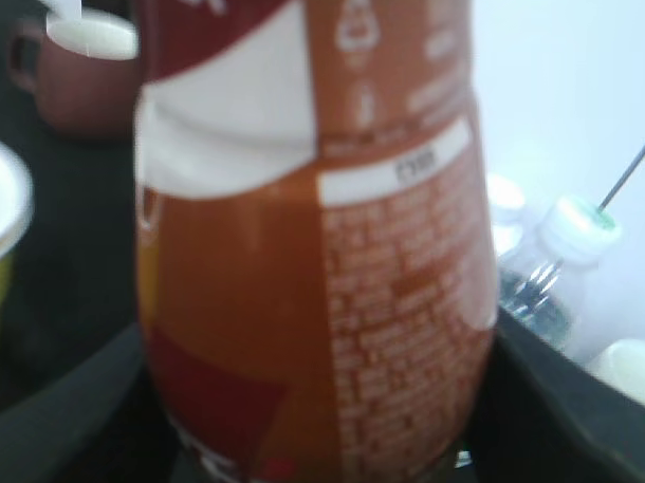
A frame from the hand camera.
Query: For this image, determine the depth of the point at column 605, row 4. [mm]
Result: 396 mm
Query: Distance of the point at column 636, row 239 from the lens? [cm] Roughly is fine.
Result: 46 cm
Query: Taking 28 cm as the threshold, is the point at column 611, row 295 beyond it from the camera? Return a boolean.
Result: true
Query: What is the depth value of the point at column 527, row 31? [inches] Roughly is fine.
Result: 17 in
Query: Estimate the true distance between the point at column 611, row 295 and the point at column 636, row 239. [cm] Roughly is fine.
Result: 6 cm
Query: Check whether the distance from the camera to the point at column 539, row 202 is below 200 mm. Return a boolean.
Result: false
